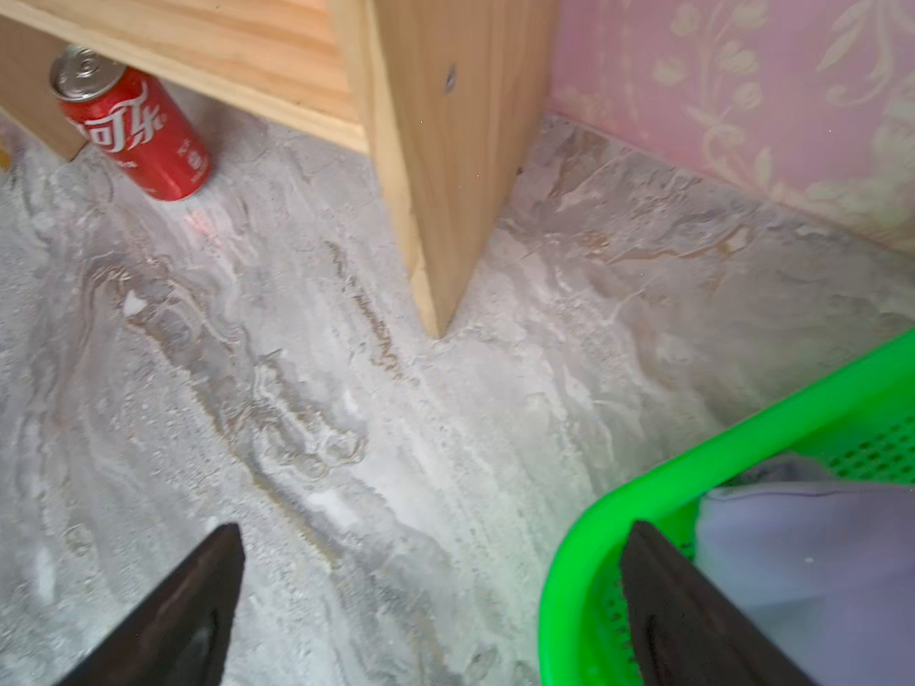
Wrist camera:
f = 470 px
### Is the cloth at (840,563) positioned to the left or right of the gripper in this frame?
right

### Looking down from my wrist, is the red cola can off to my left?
yes

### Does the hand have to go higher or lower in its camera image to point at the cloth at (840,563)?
down

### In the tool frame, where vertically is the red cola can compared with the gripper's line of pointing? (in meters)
up 0.045 meters

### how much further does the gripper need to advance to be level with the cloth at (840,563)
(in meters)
0.071 meters

